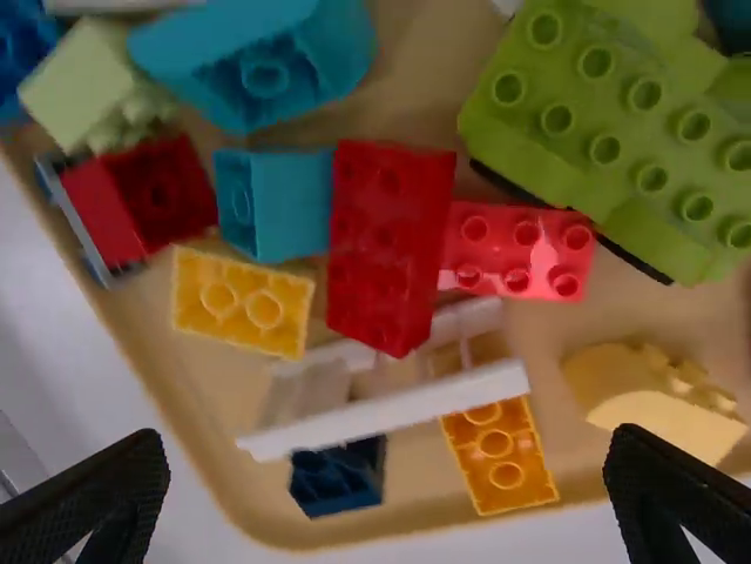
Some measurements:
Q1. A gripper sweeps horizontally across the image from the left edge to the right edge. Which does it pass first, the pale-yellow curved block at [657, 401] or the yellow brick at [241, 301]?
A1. the yellow brick

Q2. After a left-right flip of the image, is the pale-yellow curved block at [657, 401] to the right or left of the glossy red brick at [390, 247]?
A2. left

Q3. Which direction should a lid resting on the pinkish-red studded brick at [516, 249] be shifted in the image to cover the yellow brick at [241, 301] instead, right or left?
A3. left

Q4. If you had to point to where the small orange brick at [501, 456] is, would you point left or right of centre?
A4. right

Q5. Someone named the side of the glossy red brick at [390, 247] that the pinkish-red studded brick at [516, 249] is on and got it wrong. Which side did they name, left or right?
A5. left

